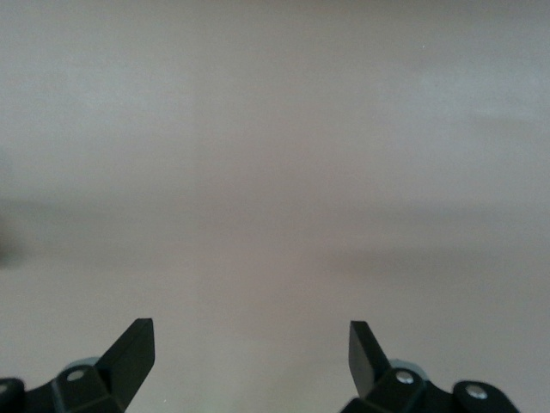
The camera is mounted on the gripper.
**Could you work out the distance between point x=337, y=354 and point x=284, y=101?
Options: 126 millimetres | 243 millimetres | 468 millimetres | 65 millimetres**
468 millimetres

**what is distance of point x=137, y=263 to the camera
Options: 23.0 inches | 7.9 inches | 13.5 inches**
23.0 inches

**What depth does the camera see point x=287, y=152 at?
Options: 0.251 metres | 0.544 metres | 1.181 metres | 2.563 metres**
0.544 metres

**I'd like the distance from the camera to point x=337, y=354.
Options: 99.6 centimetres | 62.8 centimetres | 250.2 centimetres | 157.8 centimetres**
62.8 centimetres

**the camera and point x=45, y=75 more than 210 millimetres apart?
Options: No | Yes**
Yes

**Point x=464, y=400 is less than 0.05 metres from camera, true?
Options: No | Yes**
No

